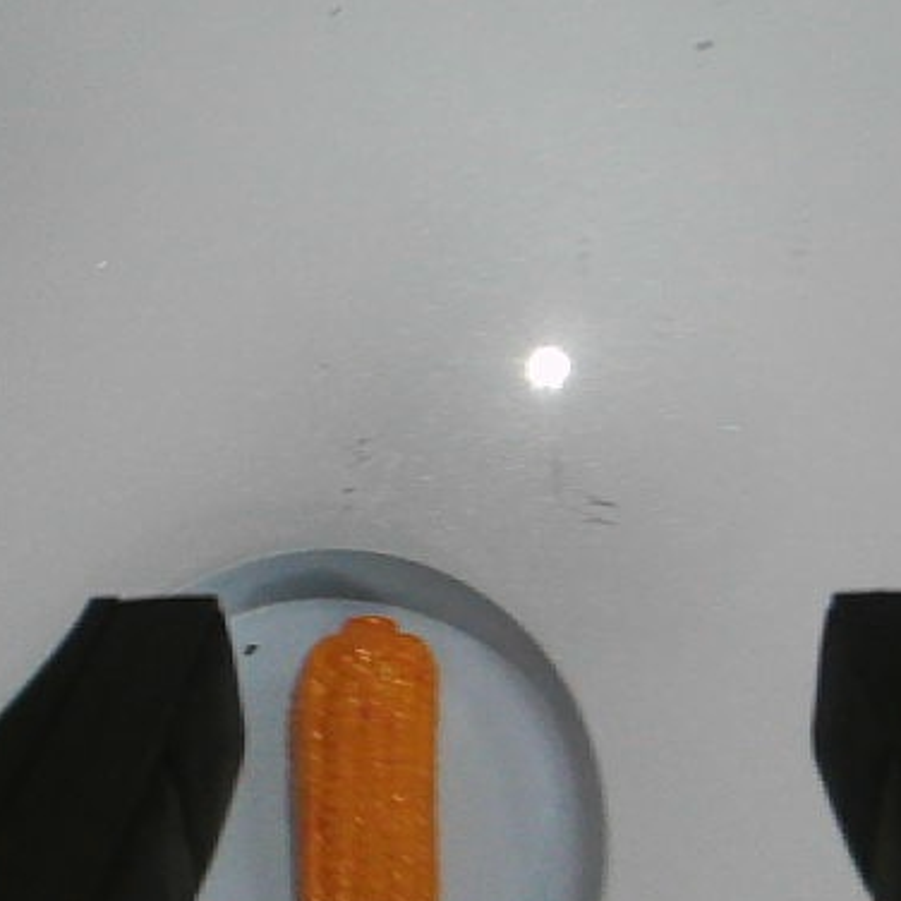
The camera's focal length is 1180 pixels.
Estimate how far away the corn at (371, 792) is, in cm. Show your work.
Actual size ~ 4.0 cm
Edges: (296, 794), (435, 792)
Size in pixels = sqrt((435 - 296)**2 + (794 - 792)**2) = 139 px
Distance = focal length * actual size / size in pixels = 1180 * 4.0 / 139 = 34.0 cm
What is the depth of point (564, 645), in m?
0.396
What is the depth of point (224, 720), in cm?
10.6
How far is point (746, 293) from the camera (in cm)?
46.2
